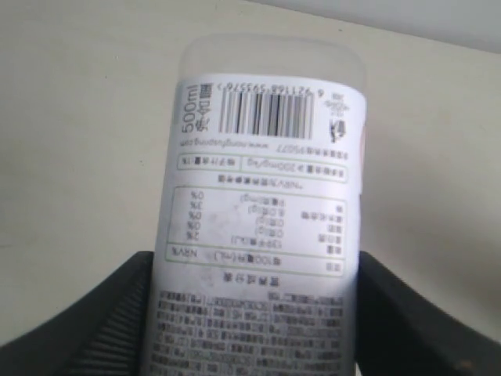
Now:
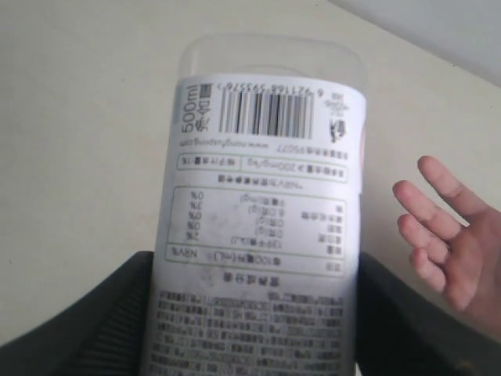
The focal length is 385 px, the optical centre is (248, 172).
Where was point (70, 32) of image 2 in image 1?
[78, 120]
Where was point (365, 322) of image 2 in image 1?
on the gripper
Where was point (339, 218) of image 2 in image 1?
moved
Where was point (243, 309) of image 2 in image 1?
moved
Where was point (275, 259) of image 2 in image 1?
moved
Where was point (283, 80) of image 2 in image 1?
moved
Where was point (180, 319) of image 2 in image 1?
moved
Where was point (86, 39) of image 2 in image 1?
[96, 124]
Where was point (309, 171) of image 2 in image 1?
moved
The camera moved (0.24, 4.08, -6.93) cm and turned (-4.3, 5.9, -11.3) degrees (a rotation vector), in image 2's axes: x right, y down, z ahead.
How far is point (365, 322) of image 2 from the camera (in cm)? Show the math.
Same point in image 1: it moves with the camera, so can't triangulate
Depth ≈ 9.8 cm
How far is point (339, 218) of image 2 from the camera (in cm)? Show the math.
Same point in image 1: it moved, so can't triangulate
Depth ≈ 9.9 cm
